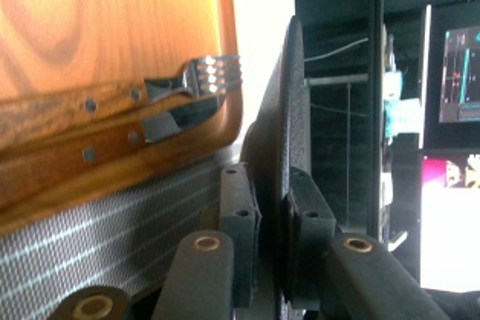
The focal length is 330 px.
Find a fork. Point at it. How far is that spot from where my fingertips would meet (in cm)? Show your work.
Where the fingertips would meet: pixel (260, 209), depth ~ 11.2 cm
Fork: pixel (210, 75), depth ~ 22.9 cm
Ahead = object depth - fingertip depth = 22.9 - 11.2 = 11.7 cm
Right of the fingertips ~ -2.5 cm
Down from the fingertips ~ -8.3 cm
Total distance = sqrt(ahead**2 + right**2 + down**2) = sqrt(11.7**2 + (-2.5)**2 + (-8.3)**2) = 14.6 cm
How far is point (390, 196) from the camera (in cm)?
133.7
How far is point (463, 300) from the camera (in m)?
0.06
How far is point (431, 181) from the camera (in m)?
1.50
